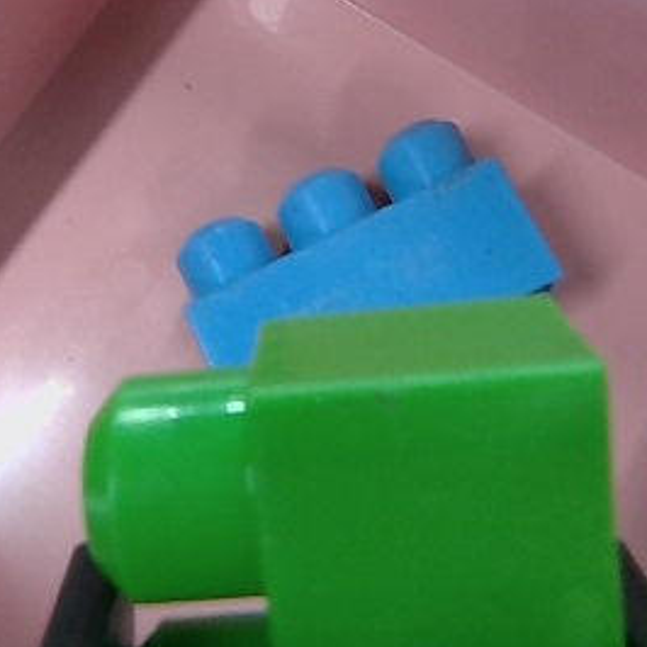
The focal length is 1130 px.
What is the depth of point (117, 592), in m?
0.144
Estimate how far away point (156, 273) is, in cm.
34.8
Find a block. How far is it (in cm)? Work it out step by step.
Position in the image: (456, 237)
Edge pixels: (185, 279), (518, 197)
Size in pixels = √((518 - 185)² + (279 - 197)²) = 343 px
Real size ≈ 9.4 cm
Distance from the camera = focal length × real size / size in pixels = 1130 × 9.4 / 343 = 31.0 cm
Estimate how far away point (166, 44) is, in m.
0.366
